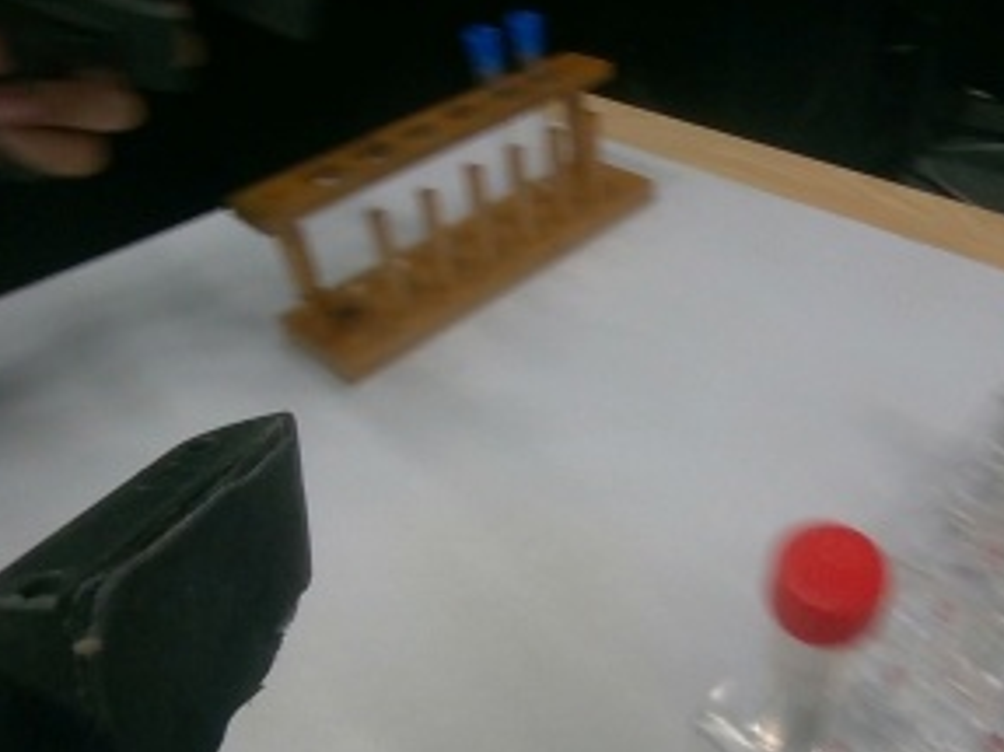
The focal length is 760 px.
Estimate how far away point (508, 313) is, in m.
0.423
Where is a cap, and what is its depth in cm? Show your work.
Location: (830, 564)
Edges: (830, 522), (830, 645)
Apparent span = 645 − 522 = 123 px
True span ≈ 2.2 cm
Depth = focal length × true span / apparent span = 760 × 2.2 / 123 = 13.6 cm
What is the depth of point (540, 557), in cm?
29.7
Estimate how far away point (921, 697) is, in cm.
17.5
